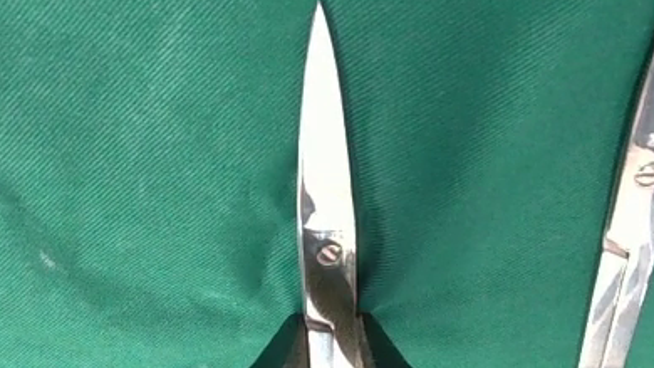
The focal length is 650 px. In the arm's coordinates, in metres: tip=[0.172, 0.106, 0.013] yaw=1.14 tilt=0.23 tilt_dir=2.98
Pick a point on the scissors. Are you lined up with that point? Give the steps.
Scissors: pixel (327, 210)
Where the gripper would land: (331, 326)
Error right in the image: about 0.000 m
Error up in the image: about 0.034 m
Image right, in the arm's axes = (cos(yaw), sin(yaw)) = (cos(1.14), sin(1.14)) = (0.418, 0.909)
Image up, in the arm's axes = (-sin(yaw), cos(yaw)) = (-0.909, 0.418)
Move = error right * image right + error up * image up = 0.000 * (0.418, 0.909) + 0.034 * (-0.909, 0.418) = (-0.031, 0.014) m
New position = tip + move = (0.172, 0.106) + (-0.031, 0.014) = (0.141, 0.120) m
Distance to move = sqrt((-0.031)^2 + 0.014^2) = 0.034 m
Lined up (within 0.02 m)? 0.034 >= 0.02, so no
